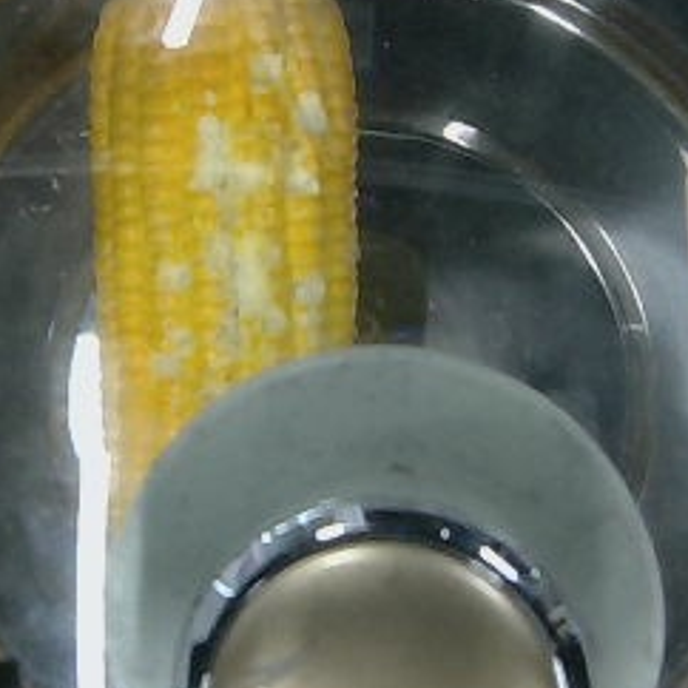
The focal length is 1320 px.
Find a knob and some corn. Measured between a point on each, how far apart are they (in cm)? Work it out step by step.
Knob: at (388, 660), depth ≈ 14.4 cm
Corn: at (220, 211), depth ≈ 22.9 cm
Difference across the image ≈ 5.4 cm
Depth difference = 22.9 − 14.4 = 8.5 cm
Straight-line distance = √(difference across the image² + depth difference²) = √(5.4² + 8.5²) = 10.1 cm
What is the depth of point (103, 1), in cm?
22.3
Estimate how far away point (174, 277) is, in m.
0.231
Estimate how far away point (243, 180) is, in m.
0.229
